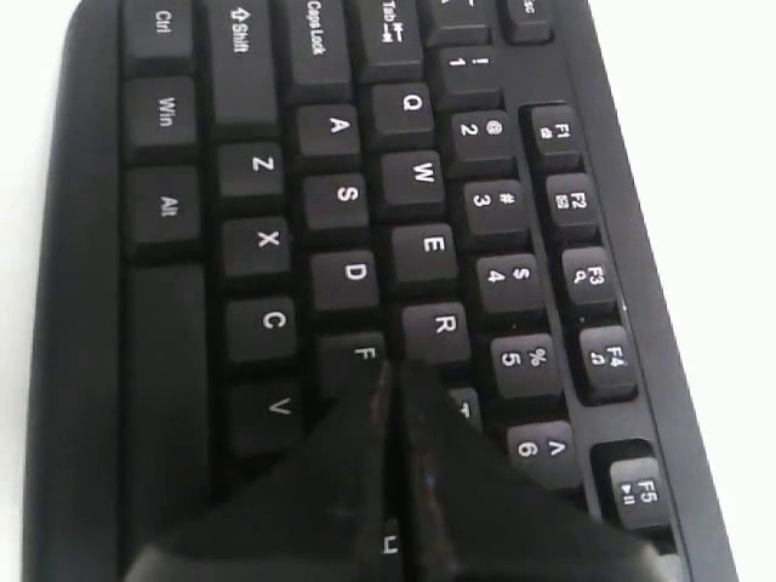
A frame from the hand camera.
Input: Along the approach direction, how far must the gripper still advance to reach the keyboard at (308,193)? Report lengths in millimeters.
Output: It's 36 mm.
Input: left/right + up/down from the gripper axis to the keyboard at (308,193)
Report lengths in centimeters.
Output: Move the gripper 2.0 cm left and 4.1 cm up.
